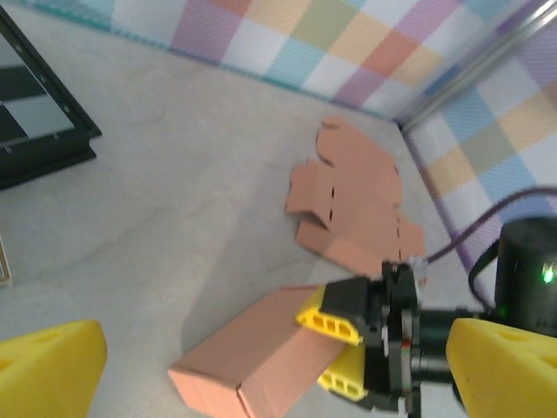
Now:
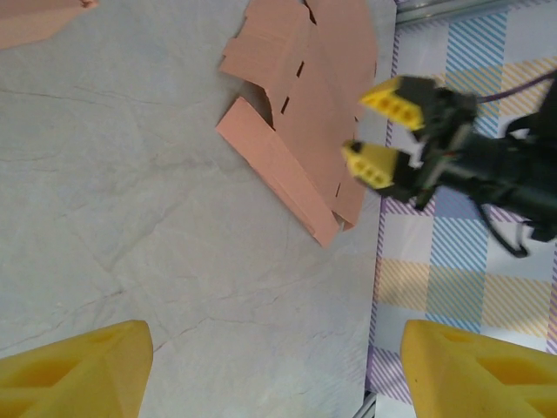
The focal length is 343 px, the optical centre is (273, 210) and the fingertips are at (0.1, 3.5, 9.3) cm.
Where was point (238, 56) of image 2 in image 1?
[293, 202]
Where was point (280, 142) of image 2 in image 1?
[337, 236]
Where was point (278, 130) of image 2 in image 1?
[332, 230]
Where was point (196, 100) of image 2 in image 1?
[279, 231]
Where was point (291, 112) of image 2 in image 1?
[336, 218]
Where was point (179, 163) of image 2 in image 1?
[281, 264]
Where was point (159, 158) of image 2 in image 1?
[269, 264]
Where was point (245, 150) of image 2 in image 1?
[316, 247]
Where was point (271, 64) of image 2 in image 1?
[311, 198]
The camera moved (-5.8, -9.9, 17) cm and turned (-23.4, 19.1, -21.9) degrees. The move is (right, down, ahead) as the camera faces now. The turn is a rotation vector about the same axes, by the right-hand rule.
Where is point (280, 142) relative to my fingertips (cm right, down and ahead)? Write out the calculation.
Match in image 1: (337, 236)
Lens distortion: small
Without the rotation = (337, 236) rotated by (23.4, -19.1, 21.9) degrees = (236, 95)
Disparity in y = 95 - 142 = -47 px
Pixels from centre = 95 - 210 = -115 px
Depth = (focal length * move down - pixels from centre * move ahead) / disparity = (343 * (-9.9) - (-115) * 17) / (-47) = (-3395.7 - (-1955)) / (-47) = -1440.7 / (-47) = 30.7 cm
Right of the camera = (x - centre x) * depth / focal length = (280 - 273) * 30.7 / 343 = 0.6 cm
Down from the camera = (y - centre y) * depth / focal length = (142 - 210) * 30.7 / 343 = -6.1 cm
Offset = (right, down, depth) - fingertips = (0.6, -6.1, 30.7) - (0.1, 3.5, 9.3) = (0.5, -9.6, 21.4) cm
Would closing now pinch that exact spot? no
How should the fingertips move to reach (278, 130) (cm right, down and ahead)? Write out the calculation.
Match in image 1: (332, 230)
Lens distortion: small
Without the rotation = (332, 230) rotated by (23.4, -19.1, 21.9) degrees = (234, 87)
Disparity in x = 234 - 278 = -44 px
Pixels from centre = 234 - 273 = -39 px
Depth = (focal length * move right - pixels from centre * move ahead) / disparity = (343 * (-5.8) - (-39) * 17) / (-44) = (-1989.4 - (-663)) / (-44) = -1326.4 / (-44) = 30.1 cm
Right of the camera = (x - centre x) * depth / focal length = (278 - 273) * 30.1 / 343 = 0.4 cm
Down from the camera = (y - centre y) * depth / focal length = (130 - 210) * 30.1 / 343 = -7.0 cm
Offset = (right, down, depth) - fingertips = (0.4, -7.0, 30.1) - (0.1, 3.5, 9.3) = (0.3, -10.5, 20.8) cm
Would closing now pinch that exact spot? no
